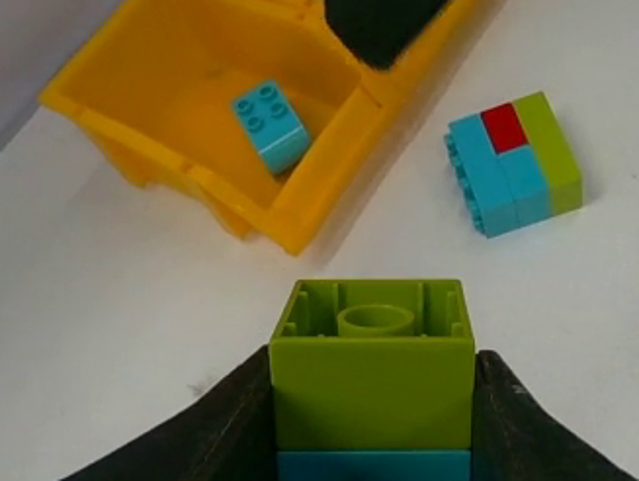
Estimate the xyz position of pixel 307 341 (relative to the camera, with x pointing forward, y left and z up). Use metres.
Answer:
(0.117, 0.002, -0.015)

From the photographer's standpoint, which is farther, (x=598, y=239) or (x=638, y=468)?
(x=598, y=239)

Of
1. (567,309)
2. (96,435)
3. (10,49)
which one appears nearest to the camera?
(567,309)

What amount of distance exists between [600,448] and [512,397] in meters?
0.28

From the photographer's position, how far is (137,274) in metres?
0.49

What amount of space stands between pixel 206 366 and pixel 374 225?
127 mm

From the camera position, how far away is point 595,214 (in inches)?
16.35

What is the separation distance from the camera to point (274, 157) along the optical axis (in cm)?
46.3

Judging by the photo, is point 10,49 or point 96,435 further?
point 10,49

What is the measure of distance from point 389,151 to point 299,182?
2.93 inches

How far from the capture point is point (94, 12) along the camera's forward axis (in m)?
0.64

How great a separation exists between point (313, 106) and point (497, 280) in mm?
177

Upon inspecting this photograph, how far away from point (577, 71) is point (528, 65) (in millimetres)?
31

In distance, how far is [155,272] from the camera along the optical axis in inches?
19.17

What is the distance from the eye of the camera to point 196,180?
41.2cm

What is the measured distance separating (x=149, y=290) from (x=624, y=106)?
0.31 meters

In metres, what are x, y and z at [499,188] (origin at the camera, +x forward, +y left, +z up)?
(0.407, -0.097, 0.028)

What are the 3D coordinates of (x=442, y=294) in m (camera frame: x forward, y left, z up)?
(0.136, -0.022, -0.010)

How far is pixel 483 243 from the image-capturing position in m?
0.43

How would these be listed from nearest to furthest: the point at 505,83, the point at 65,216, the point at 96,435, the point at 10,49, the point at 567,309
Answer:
the point at 567,309 < the point at 96,435 < the point at 505,83 < the point at 65,216 < the point at 10,49

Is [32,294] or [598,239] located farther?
[32,294]

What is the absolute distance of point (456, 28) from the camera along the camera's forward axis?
20.12 inches

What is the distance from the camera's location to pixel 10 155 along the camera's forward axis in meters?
0.58
